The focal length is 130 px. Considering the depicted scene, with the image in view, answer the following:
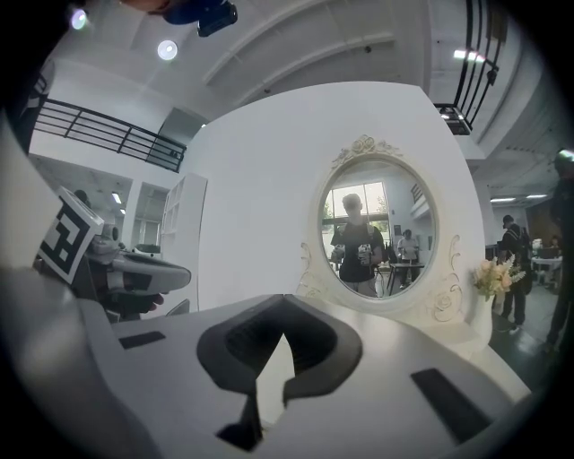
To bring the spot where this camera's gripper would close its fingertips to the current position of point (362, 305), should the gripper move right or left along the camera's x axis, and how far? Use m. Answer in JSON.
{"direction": "right", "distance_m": 0.284}

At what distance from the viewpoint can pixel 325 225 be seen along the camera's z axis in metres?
0.56

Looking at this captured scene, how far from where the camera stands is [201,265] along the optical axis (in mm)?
1172

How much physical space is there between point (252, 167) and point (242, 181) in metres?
0.13

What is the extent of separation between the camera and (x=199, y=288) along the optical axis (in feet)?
3.80

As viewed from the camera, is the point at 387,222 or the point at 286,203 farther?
the point at 286,203

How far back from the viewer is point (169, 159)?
2.96m

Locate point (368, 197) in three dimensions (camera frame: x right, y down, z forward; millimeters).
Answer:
(330, -121, 491)

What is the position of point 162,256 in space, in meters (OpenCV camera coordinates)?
(-1.646, 0.389, 1.418)

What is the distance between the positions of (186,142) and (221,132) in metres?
3.48

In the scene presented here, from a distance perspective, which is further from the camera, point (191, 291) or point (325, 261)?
point (191, 291)

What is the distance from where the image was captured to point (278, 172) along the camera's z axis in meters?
0.76

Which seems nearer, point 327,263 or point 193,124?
point 327,263

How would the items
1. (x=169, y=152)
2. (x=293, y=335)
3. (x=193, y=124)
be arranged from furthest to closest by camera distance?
(x=193, y=124)
(x=169, y=152)
(x=293, y=335)

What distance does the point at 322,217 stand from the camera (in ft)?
1.88

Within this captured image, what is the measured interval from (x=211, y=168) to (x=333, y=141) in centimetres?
140.0

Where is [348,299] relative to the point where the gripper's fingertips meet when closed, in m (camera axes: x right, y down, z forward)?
(0.239, 0.216, 0.338)

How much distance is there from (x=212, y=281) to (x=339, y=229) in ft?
3.55

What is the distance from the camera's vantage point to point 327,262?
53.0cm

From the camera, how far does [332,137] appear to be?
597mm

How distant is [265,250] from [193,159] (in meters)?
2.50

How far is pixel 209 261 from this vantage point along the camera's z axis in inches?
42.72

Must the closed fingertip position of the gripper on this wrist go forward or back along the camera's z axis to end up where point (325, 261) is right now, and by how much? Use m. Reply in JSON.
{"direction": "forward", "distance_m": 0.421}

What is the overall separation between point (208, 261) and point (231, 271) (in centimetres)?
38.6

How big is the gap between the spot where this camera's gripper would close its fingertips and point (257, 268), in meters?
0.67

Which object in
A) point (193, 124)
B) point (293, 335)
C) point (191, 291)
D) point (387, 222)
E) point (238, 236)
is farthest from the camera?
point (193, 124)

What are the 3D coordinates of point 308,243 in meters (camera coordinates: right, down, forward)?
(0.097, 0.067, 0.572)
